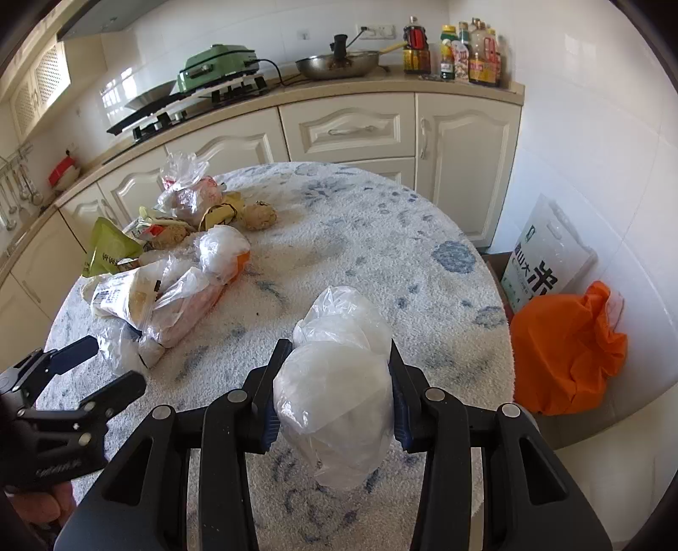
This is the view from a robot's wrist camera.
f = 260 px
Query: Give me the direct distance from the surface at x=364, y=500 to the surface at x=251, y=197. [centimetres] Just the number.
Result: 34
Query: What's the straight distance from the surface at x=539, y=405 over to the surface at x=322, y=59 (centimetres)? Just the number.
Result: 118
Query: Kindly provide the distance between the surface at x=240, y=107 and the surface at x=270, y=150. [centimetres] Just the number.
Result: 17
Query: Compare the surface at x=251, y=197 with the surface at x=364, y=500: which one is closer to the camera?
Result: surface at x=364, y=500
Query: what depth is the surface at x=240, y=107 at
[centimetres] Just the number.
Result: 60
